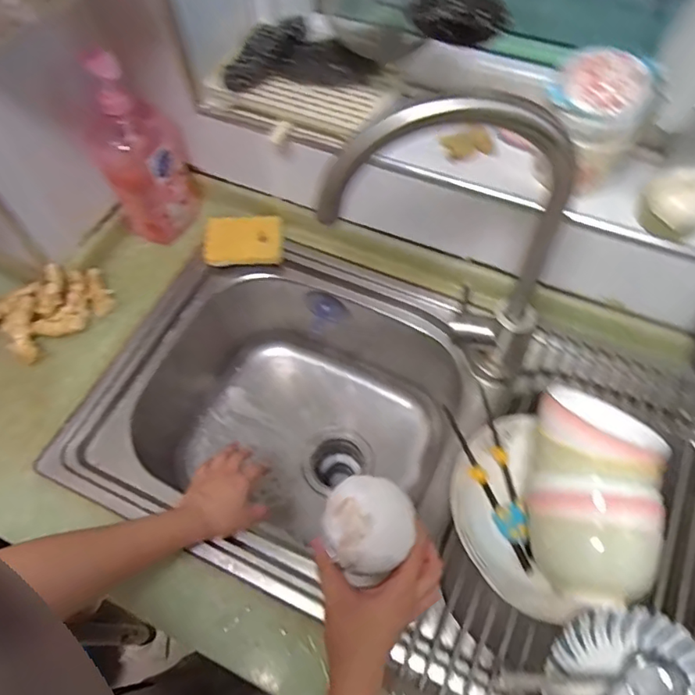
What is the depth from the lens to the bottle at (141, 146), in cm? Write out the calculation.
Opposite edges: (85, 55), (183, 233)
Real size across the view: about 26.6 cm
Size in the image = sqrt((183 - 85)^2 + (233 - 55)^2) = 203 px
Focal length: about 550 px
Depth = focal length * real size / size in the image = 550 * 26.6 / 203 = 72.1 cm
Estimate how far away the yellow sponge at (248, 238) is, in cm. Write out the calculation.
Opposite edges: (203, 242), (283, 239)
Real size across the view: about 11.7 cm
Size in the image = sqrt((283 - 203)^2 + (242 - 239)^2) = 80 px
Depth = focal length * real size / size in the image = 550 * 11.7 / 80 = 80.4 cm
